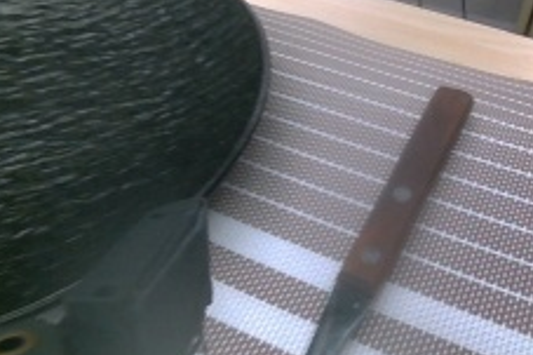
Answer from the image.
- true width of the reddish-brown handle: 1.4 cm
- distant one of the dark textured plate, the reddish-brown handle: The dark textured plate
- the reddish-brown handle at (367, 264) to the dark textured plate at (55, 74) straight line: 15.5 cm
